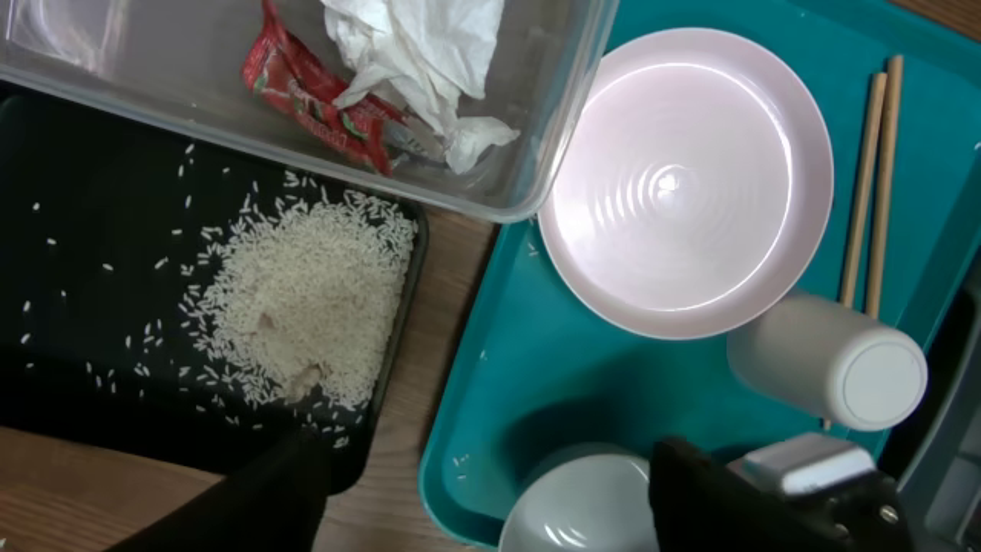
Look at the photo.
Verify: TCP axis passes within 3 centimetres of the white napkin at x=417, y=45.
no

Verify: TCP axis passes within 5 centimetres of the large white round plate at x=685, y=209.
no

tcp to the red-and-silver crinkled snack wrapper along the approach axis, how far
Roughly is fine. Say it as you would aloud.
twenty centimetres

